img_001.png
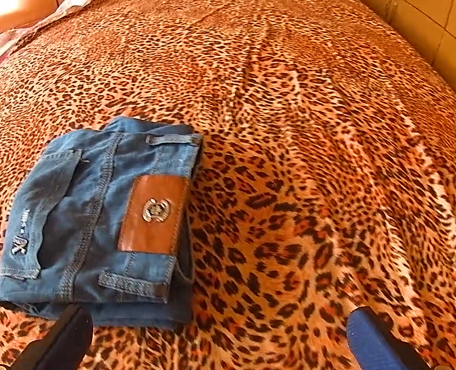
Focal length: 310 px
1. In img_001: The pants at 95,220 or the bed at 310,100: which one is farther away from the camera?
The bed
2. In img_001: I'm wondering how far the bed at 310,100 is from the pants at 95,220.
About 13.9 in
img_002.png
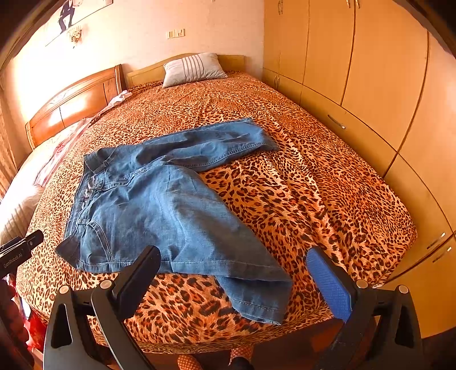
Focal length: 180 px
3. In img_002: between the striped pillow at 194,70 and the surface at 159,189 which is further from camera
The striped pillow at 194,70
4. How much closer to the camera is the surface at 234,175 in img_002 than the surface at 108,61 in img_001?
6.7 in
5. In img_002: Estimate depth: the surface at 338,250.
About 10.1 in
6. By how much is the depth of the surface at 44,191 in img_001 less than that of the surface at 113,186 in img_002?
3.9 in
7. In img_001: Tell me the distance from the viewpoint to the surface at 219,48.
About 22.8 in
